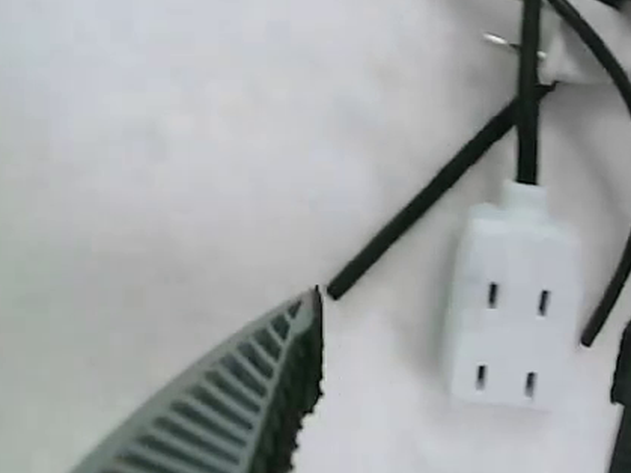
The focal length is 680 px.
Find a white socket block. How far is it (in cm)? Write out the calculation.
Pixel: (509, 279)
Edge pixels: (503, 404), (527, 185)
Apparent span = sqrt((527 - 503)**2 + (404 - 185)**2) = 220 px
True span ~ 5.5 cm
Depth = focal length * true span / apparent span = 680 * 5.5 / 220 = 17.0 cm
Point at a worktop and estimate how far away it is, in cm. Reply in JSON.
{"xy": [64, 53], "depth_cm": 17.0}
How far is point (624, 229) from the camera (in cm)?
16.6
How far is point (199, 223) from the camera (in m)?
0.176
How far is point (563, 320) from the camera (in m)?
0.164
